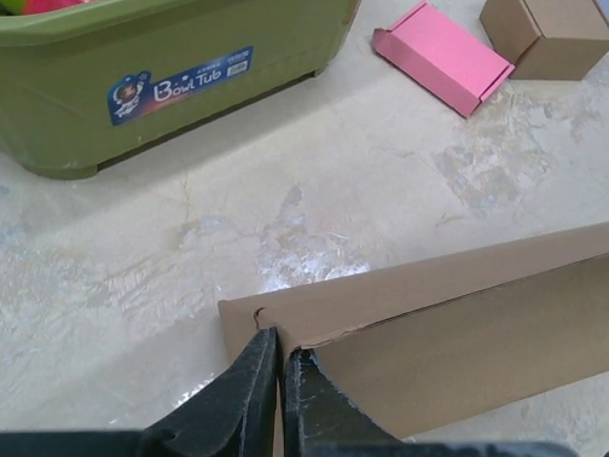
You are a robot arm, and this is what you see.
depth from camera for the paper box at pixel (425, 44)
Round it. 50cm
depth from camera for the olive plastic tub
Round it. 27cm
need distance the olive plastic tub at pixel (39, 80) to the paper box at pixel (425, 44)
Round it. 39cm
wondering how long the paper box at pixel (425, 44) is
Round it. 13cm
